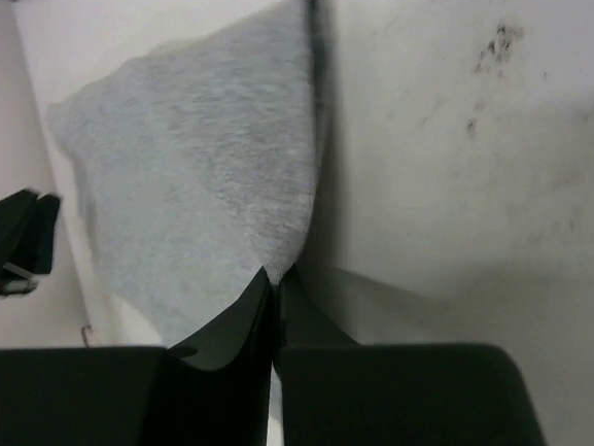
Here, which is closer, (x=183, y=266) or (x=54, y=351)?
(x=54, y=351)

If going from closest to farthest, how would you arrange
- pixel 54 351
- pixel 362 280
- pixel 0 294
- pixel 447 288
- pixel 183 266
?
1. pixel 54 351
2. pixel 447 288
3. pixel 362 280
4. pixel 183 266
5. pixel 0 294

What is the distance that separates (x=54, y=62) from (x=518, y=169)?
1.719ft

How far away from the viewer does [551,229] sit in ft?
0.289

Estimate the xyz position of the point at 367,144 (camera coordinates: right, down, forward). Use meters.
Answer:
(0.021, -0.024, 0.124)

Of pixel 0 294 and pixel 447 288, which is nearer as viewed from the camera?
pixel 447 288

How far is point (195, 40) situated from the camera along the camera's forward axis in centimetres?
18.8

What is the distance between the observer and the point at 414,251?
0.389 ft

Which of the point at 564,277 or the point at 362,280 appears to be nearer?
the point at 564,277

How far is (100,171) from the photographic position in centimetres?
33.4

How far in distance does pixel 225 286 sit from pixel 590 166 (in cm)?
16.4

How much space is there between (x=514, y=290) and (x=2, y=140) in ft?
2.628

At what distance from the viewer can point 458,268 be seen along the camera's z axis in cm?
10.9

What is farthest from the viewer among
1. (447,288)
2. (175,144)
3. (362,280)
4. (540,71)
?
(175,144)

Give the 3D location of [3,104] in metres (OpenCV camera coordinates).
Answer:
(-0.491, -0.198, 0.662)

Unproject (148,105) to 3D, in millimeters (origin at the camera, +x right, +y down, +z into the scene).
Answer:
(-87, -69, 236)

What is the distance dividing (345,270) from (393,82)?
0.065m

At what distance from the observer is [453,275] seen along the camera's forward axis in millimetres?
110

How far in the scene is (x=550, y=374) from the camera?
0.314 feet

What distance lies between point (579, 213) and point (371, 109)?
60mm

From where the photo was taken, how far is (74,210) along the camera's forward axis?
56.2cm

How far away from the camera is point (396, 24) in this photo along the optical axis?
0.106 metres
